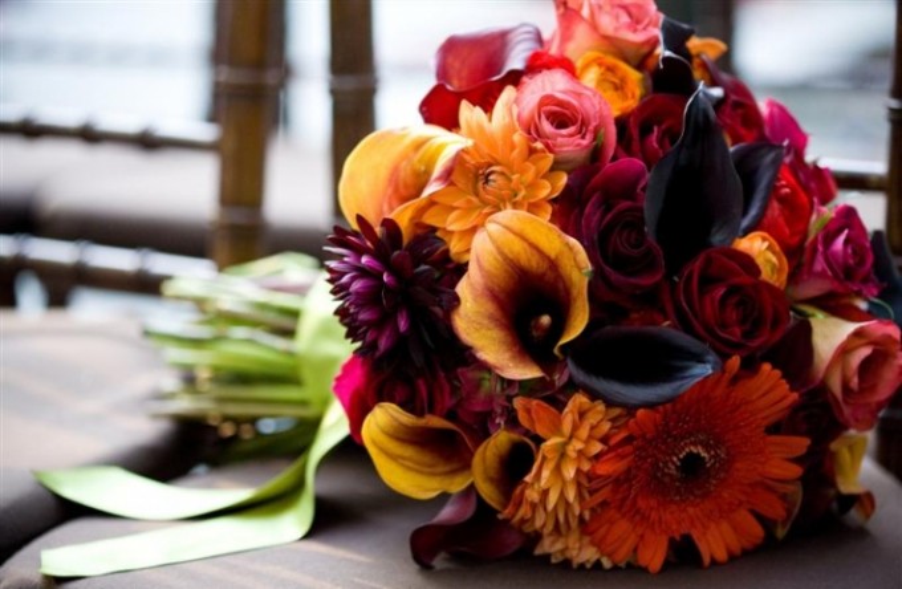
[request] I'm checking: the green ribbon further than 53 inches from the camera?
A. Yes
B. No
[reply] B. No
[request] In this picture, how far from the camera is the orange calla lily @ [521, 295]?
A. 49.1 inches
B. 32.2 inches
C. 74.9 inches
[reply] B. 32.2 inches
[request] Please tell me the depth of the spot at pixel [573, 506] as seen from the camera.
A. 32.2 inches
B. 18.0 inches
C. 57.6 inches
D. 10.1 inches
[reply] A. 32.2 inches
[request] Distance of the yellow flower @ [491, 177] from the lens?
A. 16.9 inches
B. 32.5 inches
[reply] B. 32.5 inches
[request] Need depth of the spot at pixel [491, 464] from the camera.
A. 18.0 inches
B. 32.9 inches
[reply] B. 32.9 inches
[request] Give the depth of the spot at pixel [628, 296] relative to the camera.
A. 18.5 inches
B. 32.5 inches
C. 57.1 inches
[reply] B. 32.5 inches
